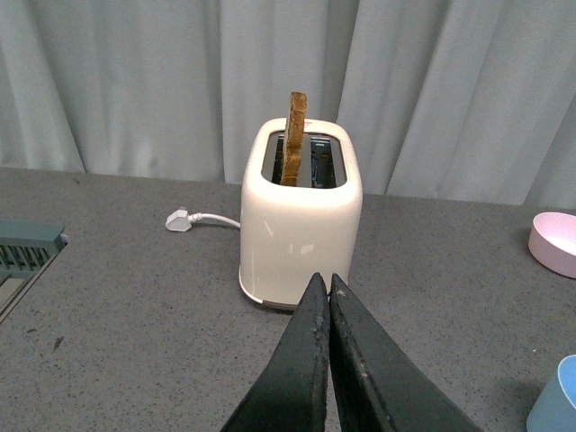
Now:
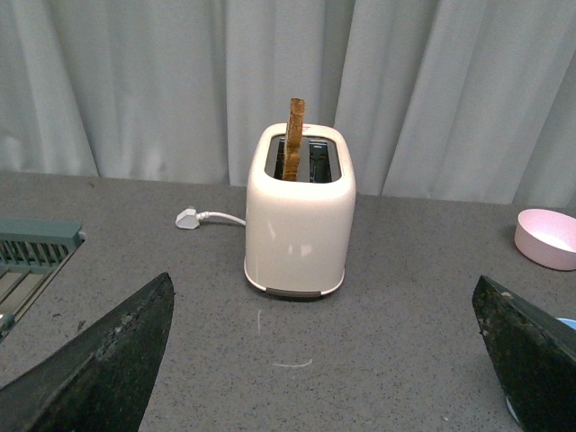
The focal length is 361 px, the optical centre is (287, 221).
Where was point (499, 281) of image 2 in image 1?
[513, 291]
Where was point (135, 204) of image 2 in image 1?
[123, 204]
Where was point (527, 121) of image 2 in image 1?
[545, 118]
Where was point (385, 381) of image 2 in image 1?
hidden
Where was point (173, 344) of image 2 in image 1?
[159, 364]
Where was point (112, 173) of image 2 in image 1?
[100, 168]
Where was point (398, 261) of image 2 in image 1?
[404, 268]
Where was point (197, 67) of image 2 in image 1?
[189, 56]
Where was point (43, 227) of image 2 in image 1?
[22, 229]
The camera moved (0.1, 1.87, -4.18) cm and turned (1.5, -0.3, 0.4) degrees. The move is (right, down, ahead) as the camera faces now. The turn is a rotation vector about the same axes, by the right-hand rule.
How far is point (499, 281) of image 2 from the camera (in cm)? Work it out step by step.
In image 1: (513, 291)
Lens distortion: small
Without the rotation = (513, 291) rotated by (-1.5, 0.3, -0.4) degrees = (517, 300)
Parallax in y = 300 - 281 = 19 px
Pixels from centre = 300 - 221 = 79 px
Depth = (focal length * move down - pixels from centre * move ahead) / parallax = (361 * 1.87 - 79 * (-4.18)) / 19 = (675.07 - (-330.22)) / 19 = 1005.29 / 19 = 52.9 cm
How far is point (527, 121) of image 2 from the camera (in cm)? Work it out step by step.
In image 1: (545, 118)
Lens distortion: small
Without the rotation = (545, 118) rotated by (-1.5, 0.3, -0.4) degrees = (545, 126)
Parallax in x = 545 - 527 = 18 px
Pixels from centre = 545 - 287 = 258 px
Depth = (focal length * move right - pixels from centre * move ahead) / parallax = (361 * 0.1 - 258 * (-4.18)) / 18 = (36.1 - (-1078.44)) / 18 = 1114.54 / 18 = 61.9 cm
